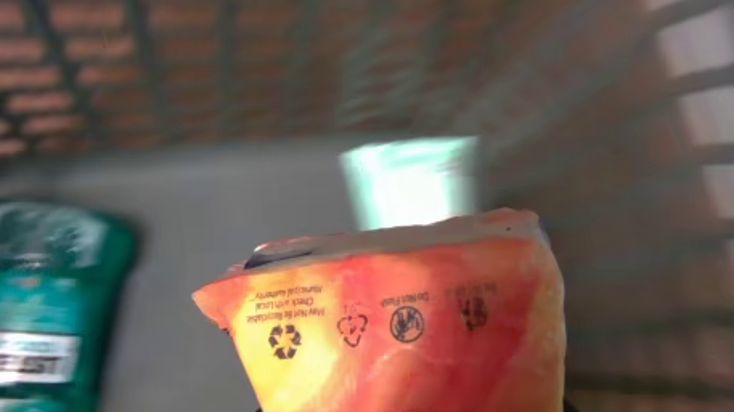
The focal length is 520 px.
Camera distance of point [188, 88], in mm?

295 mm.

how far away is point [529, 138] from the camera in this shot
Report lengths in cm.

34 cm.

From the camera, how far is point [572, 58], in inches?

11 in.

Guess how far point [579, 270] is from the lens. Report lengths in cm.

30 cm.

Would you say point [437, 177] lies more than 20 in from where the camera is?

Nope.

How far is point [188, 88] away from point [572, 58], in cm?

21 cm.

